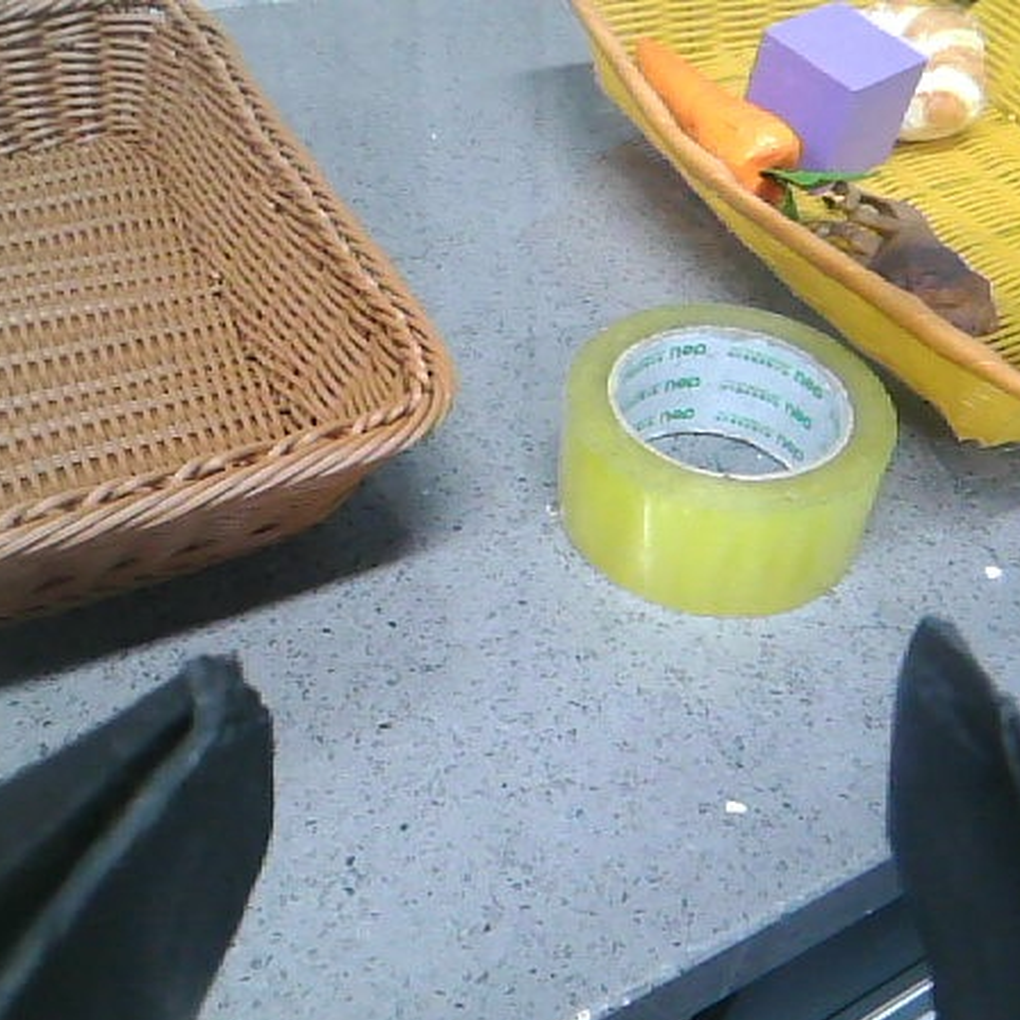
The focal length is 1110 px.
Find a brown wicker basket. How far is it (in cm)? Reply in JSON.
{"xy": [155, 351], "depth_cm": 41.2}
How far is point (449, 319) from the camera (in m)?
0.466
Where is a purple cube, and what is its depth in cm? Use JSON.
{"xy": [832, 73], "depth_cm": 51.6}
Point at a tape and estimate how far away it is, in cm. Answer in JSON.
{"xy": [706, 540], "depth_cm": 33.7}
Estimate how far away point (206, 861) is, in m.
0.092
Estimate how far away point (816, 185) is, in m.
0.479
